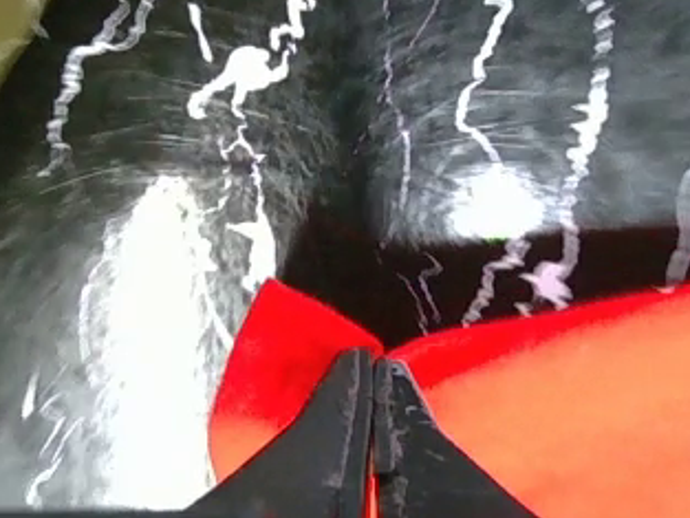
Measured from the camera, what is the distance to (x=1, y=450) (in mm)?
203

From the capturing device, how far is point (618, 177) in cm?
18.7

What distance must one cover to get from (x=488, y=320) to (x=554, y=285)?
0.017 m

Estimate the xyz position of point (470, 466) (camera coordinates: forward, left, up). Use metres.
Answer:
(0.093, -0.014, -0.023)

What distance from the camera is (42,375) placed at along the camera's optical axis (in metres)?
0.198

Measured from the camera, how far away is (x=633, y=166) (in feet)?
0.610

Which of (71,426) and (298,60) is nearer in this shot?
(298,60)

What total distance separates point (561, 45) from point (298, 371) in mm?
88

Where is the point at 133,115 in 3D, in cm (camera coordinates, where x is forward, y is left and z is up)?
(18.4, 4.4, 3.0)

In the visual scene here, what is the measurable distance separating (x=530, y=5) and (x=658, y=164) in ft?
0.147

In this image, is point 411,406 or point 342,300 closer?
point 411,406

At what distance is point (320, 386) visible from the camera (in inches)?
4.86

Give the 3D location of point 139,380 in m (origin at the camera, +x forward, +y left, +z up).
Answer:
(0.199, 0.047, -0.028)

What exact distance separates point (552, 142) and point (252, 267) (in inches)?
2.80

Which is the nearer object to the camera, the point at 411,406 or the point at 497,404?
the point at 411,406

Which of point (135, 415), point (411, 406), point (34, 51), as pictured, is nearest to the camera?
point (411, 406)

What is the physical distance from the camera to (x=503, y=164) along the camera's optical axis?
18.6 centimetres

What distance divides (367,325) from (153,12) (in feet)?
0.266

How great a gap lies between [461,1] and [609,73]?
3.5cm

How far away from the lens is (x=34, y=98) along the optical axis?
18.3 cm

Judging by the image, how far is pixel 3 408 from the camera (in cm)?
20.0

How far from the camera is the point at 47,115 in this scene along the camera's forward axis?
184 millimetres

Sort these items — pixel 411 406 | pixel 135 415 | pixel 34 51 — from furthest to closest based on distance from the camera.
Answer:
1. pixel 135 415
2. pixel 34 51
3. pixel 411 406
